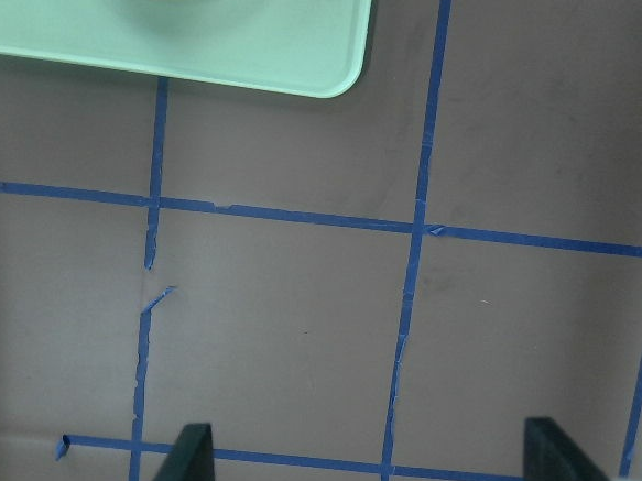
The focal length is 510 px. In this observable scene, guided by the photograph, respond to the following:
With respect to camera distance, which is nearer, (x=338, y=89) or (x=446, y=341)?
(x=338, y=89)

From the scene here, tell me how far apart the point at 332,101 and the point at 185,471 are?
0.389 m

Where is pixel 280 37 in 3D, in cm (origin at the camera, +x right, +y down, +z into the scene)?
(-3.6, -17.9, 45.5)

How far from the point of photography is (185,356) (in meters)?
0.483

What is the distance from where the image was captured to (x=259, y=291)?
478 millimetres

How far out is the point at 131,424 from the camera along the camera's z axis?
1.606 feet

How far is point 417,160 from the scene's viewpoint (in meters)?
0.467

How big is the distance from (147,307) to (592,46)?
1.546 feet

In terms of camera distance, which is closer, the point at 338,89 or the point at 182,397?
the point at 338,89

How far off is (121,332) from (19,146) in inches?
7.57

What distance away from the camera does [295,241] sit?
0.473 metres

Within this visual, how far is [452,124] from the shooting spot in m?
0.464

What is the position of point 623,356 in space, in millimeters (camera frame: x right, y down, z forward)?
(291, 111, 485)

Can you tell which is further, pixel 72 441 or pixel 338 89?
pixel 72 441

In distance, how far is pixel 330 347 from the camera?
48.3 cm

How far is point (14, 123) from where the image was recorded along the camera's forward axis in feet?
1.517

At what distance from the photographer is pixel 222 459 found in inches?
19.42

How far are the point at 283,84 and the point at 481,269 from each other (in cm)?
24.8

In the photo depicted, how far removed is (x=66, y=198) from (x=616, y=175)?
50.5 cm

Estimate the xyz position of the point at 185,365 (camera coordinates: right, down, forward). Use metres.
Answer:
(-0.128, 0.119, 0.484)

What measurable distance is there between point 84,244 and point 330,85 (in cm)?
26.8
